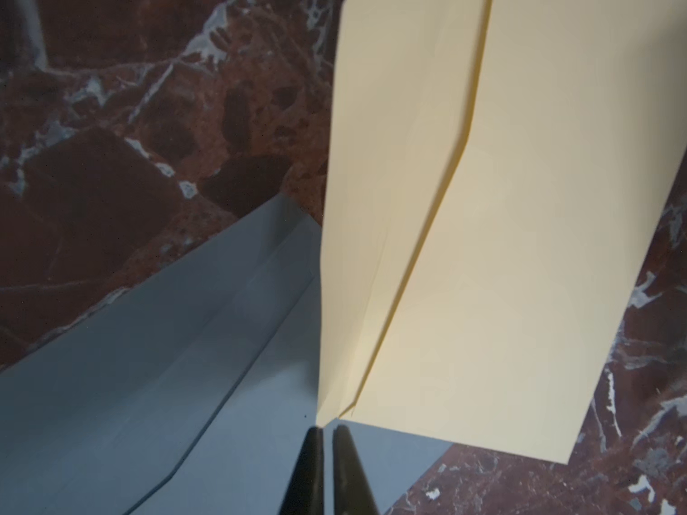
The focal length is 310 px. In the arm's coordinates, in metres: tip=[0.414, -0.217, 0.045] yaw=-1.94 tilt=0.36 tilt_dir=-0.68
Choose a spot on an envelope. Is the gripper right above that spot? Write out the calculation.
Envelope: pixel (515, 114)
Going straight down, the gripper lands at: (323, 393)
Error right in the image ≈ 0.071 m
Error up in the image ≈ 0.102 m
Image right, in the arm's axes = (cos(yaw), sin(yaw)) = (cos(-1.94), sin(-1.94)) = (-0.361, -0.933)
Image up, in the arm's axes = (-sin(yaw), cos(yaw)) = (0.933, -0.361)
Move = error right × image right + error up × image up = 0.071 × (-0.361, -0.933) + 0.102 × (0.933, -0.361) = (0.070, -0.103) m
Target = tip + move = (0.414, -0.217) + (0.070, -0.103) = (0.484, -0.320) m
Distance to move = √(0.070² + (-0.103)²) = 0.125 m
Lined up (within 0.02 m)? 0.125 ≥ 0.02, so no
